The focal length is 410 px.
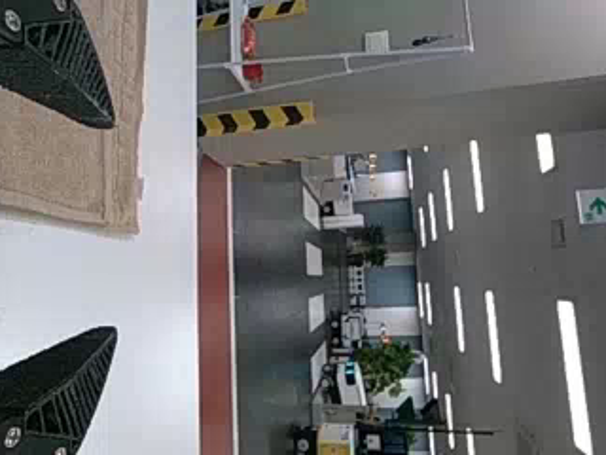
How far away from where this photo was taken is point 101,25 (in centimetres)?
40.5

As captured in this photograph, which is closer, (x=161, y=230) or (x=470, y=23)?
(x=161, y=230)

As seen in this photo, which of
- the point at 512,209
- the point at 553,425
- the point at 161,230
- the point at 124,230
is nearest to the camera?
the point at 124,230

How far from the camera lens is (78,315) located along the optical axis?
35.1 centimetres

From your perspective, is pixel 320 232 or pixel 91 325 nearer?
pixel 91 325

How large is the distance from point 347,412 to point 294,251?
10.068 ft

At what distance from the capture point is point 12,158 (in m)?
0.289

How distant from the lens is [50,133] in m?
0.327

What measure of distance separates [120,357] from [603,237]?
362.2cm

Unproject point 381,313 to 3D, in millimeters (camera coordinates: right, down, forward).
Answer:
(2247, 2494, 12075)

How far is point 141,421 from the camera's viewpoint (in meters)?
0.435

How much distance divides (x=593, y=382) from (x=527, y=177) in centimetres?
207.4

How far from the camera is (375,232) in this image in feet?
40.265

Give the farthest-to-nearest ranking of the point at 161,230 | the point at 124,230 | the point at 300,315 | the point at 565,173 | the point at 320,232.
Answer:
1. the point at 320,232
2. the point at 300,315
3. the point at 565,173
4. the point at 161,230
5. the point at 124,230

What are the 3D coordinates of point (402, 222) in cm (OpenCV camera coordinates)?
(286.3, -13.9, 1216.8)

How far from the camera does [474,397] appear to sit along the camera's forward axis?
7.689 metres

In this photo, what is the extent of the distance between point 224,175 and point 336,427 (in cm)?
360.4

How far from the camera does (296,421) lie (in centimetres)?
511.9

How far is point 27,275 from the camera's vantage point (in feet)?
0.983

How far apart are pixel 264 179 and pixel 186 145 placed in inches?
151.61

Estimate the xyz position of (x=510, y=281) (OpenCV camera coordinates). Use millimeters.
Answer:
(2608, 682, 5351)

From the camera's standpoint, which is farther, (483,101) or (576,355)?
(576,355)

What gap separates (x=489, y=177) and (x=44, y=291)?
6258mm
